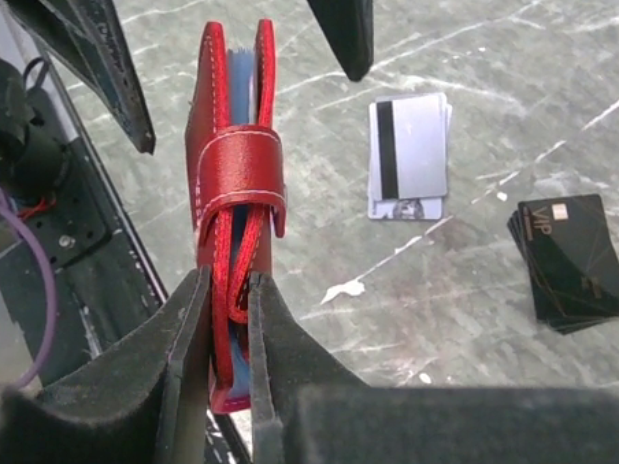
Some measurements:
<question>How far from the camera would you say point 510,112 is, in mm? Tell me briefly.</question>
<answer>Along the camera's viewing axis, point 510,112 is 466 mm out.</answer>
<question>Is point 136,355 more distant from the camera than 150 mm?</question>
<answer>no</answer>
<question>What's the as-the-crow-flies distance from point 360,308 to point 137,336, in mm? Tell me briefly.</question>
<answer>The actual distance between point 360,308 and point 137,336 is close to 353 mm.</answer>
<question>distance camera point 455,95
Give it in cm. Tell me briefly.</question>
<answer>The distance between the lens and point 455,95 is 48.1 cm.</answer>
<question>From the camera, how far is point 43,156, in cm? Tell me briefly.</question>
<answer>Point 43,156 lies at roughly 49.4 cm from the camera.</answer>
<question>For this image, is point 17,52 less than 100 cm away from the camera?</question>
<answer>yes</answer>
